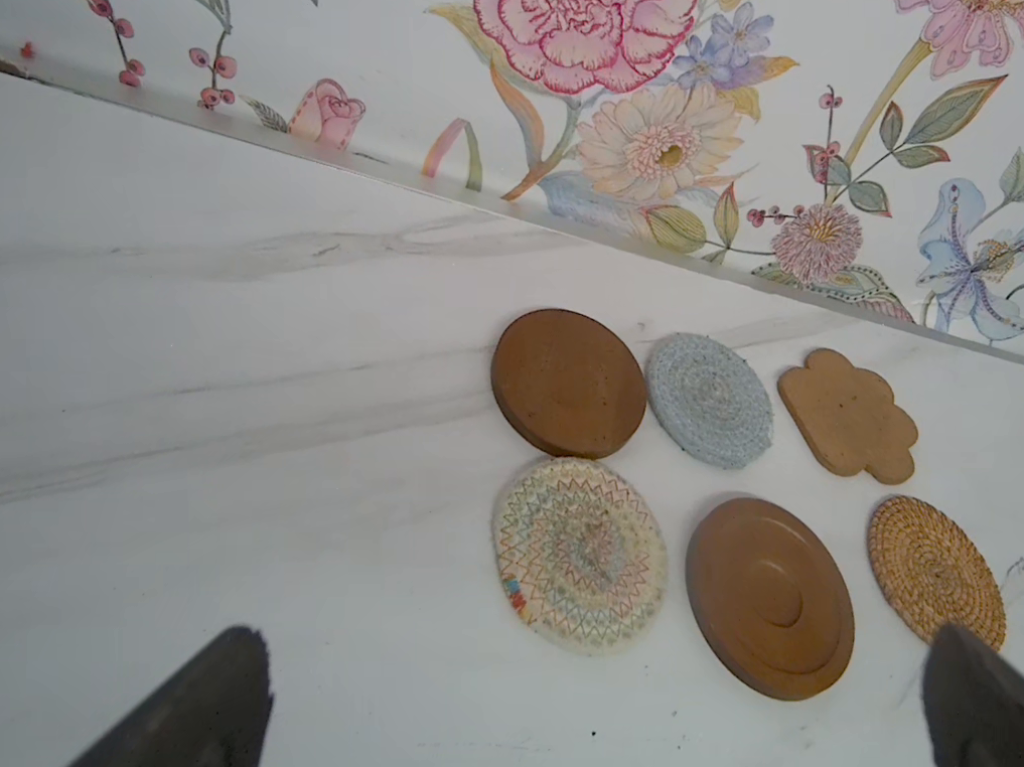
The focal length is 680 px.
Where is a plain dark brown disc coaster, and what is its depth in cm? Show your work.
Position in the image: (569, 385)
Endpoints: (509, 326), (625, 442)
Size in the image = √((625 − 509)² + (442 − 326)²) = 164 px
Actual size ≈ 10.6 cm
Depth = focal length × actual size ÷ size in the image = 680 × 10.6 ÷ 164 = 44.0 cm
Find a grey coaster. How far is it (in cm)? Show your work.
Position in the image: (703, 385)
Endpoints: (655, 346), (761, 452)
Size in the image = √((761 − 655)² + (452 − 346)²) = 150 px
Actual size ≈ 10.3 cm
Depth = focal length × actual size ÷ size in the image = 680 × 10.3 ÷ 150 = 46.7 cm
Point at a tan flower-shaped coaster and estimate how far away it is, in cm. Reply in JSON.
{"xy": [851, 422], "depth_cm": 53.4}
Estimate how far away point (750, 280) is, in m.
0.661
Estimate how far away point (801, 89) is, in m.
0.548
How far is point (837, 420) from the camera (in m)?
0.532
